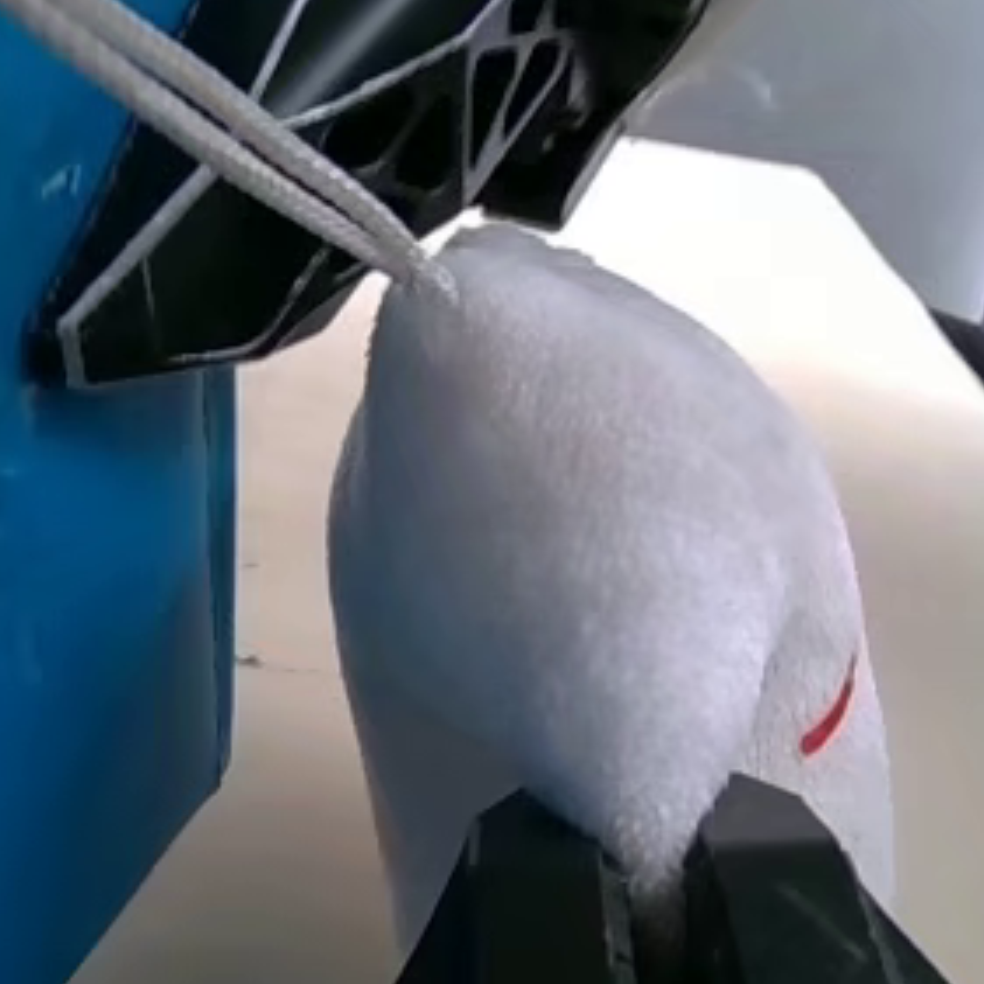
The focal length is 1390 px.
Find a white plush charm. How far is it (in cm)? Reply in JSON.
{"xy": [586, 537], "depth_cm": 8.4}
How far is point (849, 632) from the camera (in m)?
0.102
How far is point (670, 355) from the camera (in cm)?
9.6
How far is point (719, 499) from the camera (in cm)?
9.0
